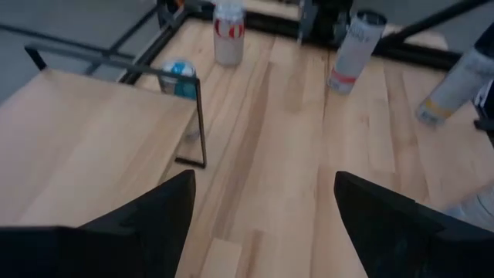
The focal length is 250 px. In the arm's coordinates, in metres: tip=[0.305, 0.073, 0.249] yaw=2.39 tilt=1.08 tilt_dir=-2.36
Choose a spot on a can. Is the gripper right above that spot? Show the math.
Can: at (366, 29)
Going straight down, the gripper lands: below the picture
Error right in the picture ≈ 0.197 m
Error up in the picture ≈ 0.372 m
Picture right, in the arm's axes = (cos(yaw), sin(yaw)) = (cos(2.39), sin(2.39)) = (-0.731, 0.683)
Picture up, in the arm's axes = (-sin(yaw), cos(yaw)) = (-0.683, -0.731)
Move = error right * picture right + error up * picture up = 0.197 * (-0.731, 0.683) + 0.372 * (-0.683, -0.731) = (-0.398, -0.137) m
Goal = tip + move = (0.305, 0.073) + (-0.398, -0.137) = (-0.093, -0.064) m
Distance to move = sqrt((-0.398)^2 + (-0.137)^2) = 0.421 m
Lined up (within 0.02 m)? 0.421 >= 0.02, so no
